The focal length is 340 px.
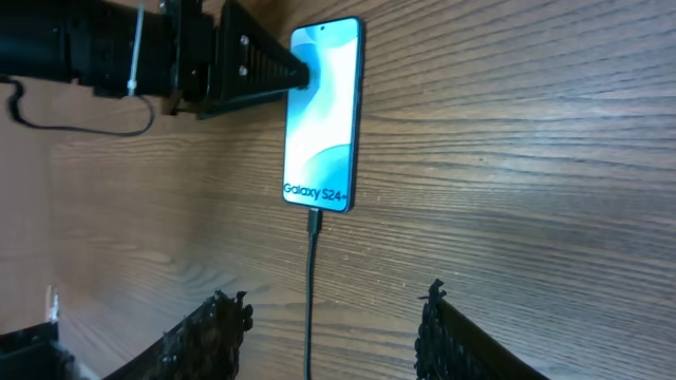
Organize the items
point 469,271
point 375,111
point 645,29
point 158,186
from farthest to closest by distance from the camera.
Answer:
1. point 158,186
2. point 375,111
3. point 469,271
4. point 645,29

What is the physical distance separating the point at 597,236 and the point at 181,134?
42.6 cm

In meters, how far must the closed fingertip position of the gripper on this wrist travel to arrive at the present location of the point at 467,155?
0.176

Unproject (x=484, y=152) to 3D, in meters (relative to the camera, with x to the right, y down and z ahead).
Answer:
(0.100, -0.024, 0.228)

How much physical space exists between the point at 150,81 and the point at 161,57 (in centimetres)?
1.8

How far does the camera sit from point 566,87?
20.1 centimetres

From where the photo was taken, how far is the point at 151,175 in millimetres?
475

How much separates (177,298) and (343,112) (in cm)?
34.4

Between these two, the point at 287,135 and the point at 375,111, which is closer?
the point at 375,111

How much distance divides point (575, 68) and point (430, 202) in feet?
0.391

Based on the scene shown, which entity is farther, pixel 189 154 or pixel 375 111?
pixel 189 154

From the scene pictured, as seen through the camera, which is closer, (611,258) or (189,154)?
(611,258)

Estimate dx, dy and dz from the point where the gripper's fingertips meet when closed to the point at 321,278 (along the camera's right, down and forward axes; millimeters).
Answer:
(-12, 47, 217)

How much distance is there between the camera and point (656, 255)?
182 mm

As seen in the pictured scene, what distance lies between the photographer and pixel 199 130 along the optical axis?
1.335ft

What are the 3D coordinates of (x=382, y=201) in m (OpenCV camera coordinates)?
(0.038, 0.010, 0.273)

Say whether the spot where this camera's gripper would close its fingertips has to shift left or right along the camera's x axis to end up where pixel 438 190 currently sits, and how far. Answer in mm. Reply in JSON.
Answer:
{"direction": "right", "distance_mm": 75}

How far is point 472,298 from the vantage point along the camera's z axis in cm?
23.7

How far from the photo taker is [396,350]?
27.2cm

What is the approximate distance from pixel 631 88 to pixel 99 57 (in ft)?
1.008

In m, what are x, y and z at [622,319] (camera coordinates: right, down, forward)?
(0.162, 0.074, 0.191)

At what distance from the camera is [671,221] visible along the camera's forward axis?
0.584 feet

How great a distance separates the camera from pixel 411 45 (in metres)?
0.253

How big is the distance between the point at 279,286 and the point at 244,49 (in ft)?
0.727

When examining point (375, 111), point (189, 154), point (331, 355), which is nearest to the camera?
point (375, 111)

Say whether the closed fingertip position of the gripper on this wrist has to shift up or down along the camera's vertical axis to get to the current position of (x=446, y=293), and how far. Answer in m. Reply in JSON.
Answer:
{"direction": "down", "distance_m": 0.042}

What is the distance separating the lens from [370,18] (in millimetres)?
271
